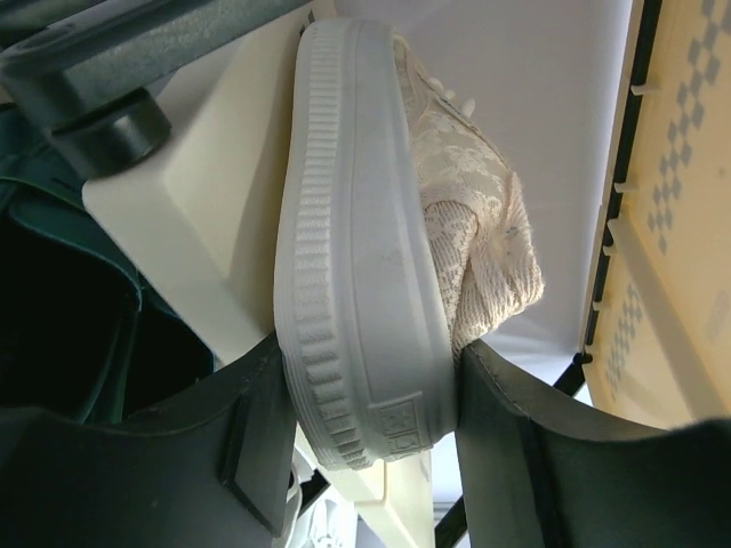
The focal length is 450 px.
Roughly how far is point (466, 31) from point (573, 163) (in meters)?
0.142

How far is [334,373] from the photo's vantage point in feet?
0.378

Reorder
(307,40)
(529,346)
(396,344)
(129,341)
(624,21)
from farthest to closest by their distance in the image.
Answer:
1. (529,346)
2. (624,21)
3. (129,341)
4. (307,40)
5. (396,344)

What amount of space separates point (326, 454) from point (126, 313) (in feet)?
0.577

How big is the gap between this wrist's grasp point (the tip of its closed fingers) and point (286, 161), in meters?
0.075

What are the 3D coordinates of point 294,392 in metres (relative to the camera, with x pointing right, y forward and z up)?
(-0.020, 0.118, -0.031)

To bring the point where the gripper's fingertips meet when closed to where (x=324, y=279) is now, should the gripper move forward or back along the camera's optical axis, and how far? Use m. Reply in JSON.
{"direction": "back", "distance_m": 0.031}

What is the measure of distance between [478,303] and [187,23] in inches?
4.13

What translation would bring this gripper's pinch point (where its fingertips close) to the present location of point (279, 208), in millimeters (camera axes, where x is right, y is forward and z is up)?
(-34, 9, 43)

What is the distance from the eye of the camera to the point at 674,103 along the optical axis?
26.4cm

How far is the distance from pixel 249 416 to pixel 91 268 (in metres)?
0.197

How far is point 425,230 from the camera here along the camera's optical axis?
4.88 inches

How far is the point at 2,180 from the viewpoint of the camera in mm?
208

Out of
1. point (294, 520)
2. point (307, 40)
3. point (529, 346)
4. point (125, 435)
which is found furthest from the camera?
point (529, 346)

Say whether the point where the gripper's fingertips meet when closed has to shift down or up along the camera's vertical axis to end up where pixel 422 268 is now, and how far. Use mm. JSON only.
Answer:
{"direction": "up", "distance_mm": 21}

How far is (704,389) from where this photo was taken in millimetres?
254

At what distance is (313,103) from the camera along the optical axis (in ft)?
0.498

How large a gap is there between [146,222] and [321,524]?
0.637 metres

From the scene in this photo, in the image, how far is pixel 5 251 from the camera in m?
0.193

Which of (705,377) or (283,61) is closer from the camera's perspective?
(283,61)

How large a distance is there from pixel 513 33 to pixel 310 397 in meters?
0.299

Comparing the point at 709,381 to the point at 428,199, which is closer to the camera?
the point at 428,199

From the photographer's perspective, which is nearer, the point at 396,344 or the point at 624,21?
the point at 396,344

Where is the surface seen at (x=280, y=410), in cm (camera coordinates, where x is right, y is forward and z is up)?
(-2.2, 10.9, -3.3)

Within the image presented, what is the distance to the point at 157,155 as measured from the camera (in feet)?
0.352

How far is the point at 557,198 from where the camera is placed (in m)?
0.397

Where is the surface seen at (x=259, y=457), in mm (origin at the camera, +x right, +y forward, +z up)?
(-23, 92, -38)
